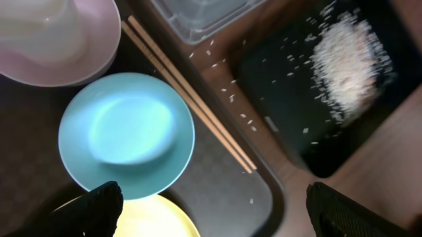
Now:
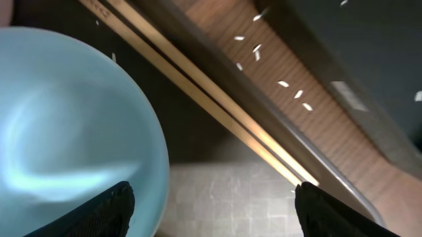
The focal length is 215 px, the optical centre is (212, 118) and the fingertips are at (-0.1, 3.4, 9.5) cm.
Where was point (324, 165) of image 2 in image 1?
[260, 160]
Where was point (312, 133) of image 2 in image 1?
[255, 142]
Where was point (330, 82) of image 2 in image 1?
[264, 117]
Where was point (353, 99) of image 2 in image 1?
[273, 125]
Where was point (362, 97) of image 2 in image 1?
[277, 125]
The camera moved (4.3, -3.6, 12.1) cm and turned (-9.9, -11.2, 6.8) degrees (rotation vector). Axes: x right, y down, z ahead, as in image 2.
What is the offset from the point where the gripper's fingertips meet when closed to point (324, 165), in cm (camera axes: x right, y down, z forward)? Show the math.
Match in image 1: (260, 160)
Lens distortion: small
Without the rotation = (260, 160) rotated by (9.9, 11.2, -6.8) degrees = (308, 115)
Disparity in y = 115 - 165 = -50 px
Pixels from centre = 115 - 118 = -3 px
Depth = (focal length · move down - pixels from centre · move ahead) / disparity = (215 · (-3.6) - (-3) · 12.1) / (-50) = (-774 - (-36.3)) / (-50) = -737.7 / (-50) = 14.8 cm
Right of the camera = (x - centre x) · depth / focal length = (324 - 212) · 14.8 / 215 = 7.7 cm
Down from the camera = (y - centre y) · depth / focal length = (165 - 118) · 14.8 / 215 = 3.2 cm
Offset = (right, down, depth) - fingertips = (7.7, 3.2, 14.8) - (-0.1, 3.4, 9.5) = (7.8, -0.2, 5.3) cm
Between the fingers? no
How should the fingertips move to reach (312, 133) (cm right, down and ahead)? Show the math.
Match in image 1: (255, 142)
Lens distortion: small
Without the rotation = (255, 142) rotated by (9.9, 11.2, -6.8) degrees = (301, 97)
Disparity in y = 97 - 133 = -36 px
Pixels from centre = 97 - 118 = -21 px
Depth = (focal length · move down - pixels from centre · move ahead) / disparity = (215 · (-3.6) - (-21) · 12.1) / (-36) = (-774 - (-254.1)) / (-36) = -519.9 / (-36) = 14.4 cm
Right of the camera = (x - centre x) · depth / focal length = (312 - 212) · 14.4 / 215 = 6.7 cm
Down from the camera = (y - centre y) · depth / focal length = (133 - 118) · 14.4 / 215 = 1.0 cm
Offset = (right, down, depth) - fingertips = (6.7, 1.0, 14.4) - (-0.1, 3.4, 9.5) = (6.8, -2.4, 4.9) cm
Between the fingers? no
